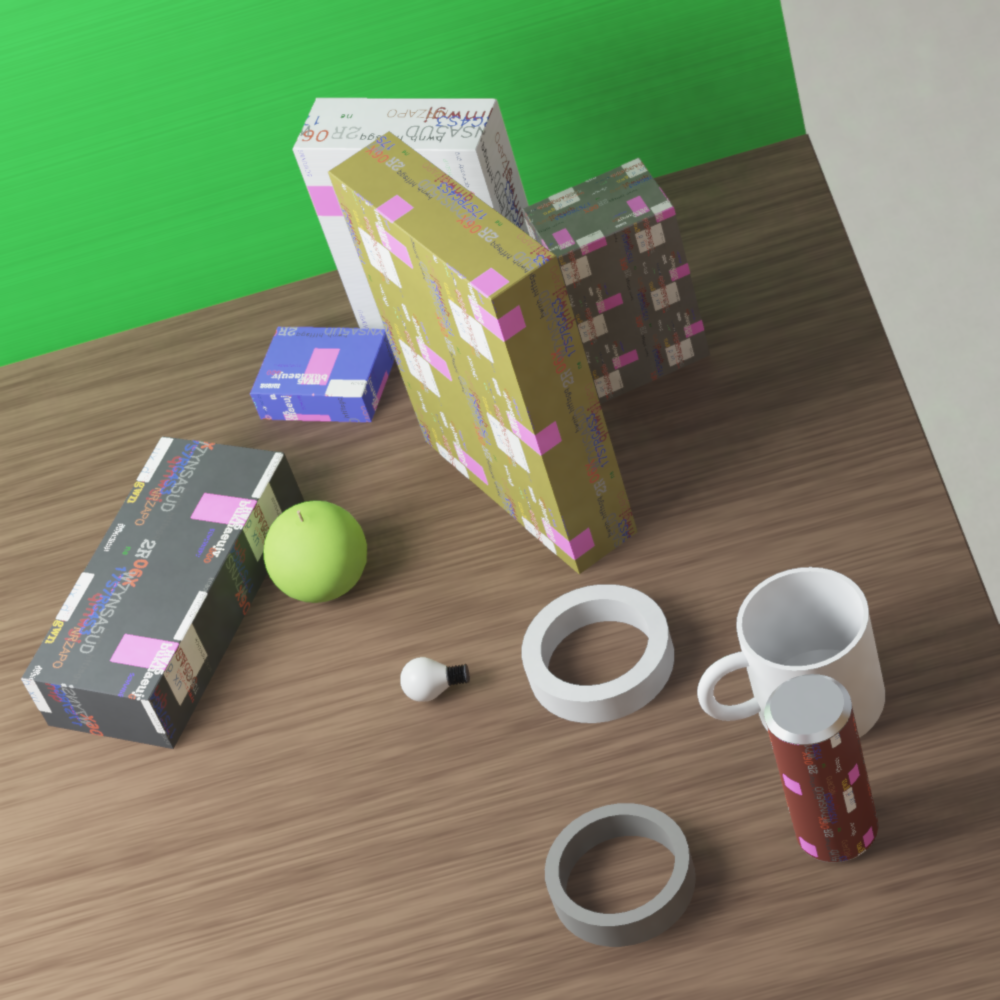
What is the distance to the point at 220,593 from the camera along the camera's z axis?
6.448 feet

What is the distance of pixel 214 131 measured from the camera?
88.36 inches

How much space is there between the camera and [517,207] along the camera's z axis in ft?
6.771

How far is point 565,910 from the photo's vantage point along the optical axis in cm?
173.6

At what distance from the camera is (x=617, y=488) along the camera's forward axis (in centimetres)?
193.0

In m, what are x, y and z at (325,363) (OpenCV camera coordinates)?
(-0.135, -0.105, 2.120)

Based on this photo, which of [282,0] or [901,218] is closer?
[282,0]

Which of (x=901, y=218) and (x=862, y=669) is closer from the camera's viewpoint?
(x=862, y=669)

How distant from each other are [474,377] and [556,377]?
0.247ft

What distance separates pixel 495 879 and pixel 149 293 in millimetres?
763

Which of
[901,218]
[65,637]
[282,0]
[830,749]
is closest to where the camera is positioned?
[830,749]

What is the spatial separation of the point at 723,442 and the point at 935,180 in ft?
4.755

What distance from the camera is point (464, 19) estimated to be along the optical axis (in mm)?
2206

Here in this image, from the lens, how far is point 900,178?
3.383 m

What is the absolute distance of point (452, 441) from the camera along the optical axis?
6.629ft

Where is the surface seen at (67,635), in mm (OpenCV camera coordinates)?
(-307, 96, 1951)

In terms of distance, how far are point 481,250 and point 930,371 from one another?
1453 millimetres
